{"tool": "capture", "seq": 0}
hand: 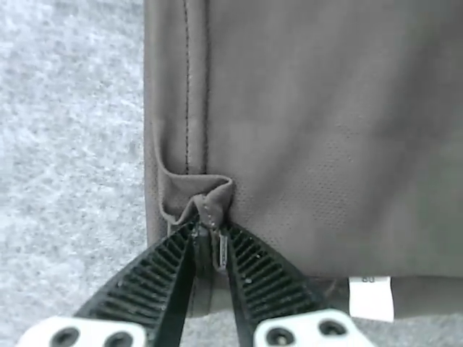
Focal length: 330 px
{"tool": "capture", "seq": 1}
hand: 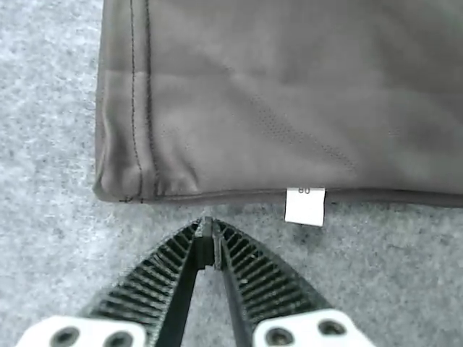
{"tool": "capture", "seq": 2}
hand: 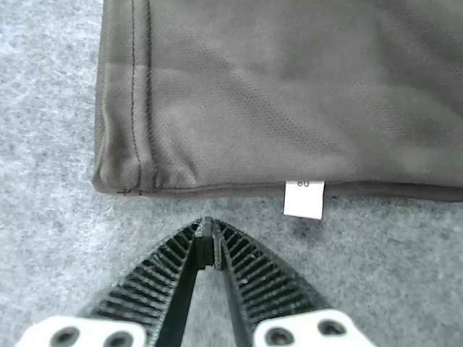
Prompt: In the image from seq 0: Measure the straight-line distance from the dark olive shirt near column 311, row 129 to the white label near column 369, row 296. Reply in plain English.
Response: Straight-line distance, the dark olive shirt near column 311, row 129 to the white label near column 369, row 296: 7 cm.

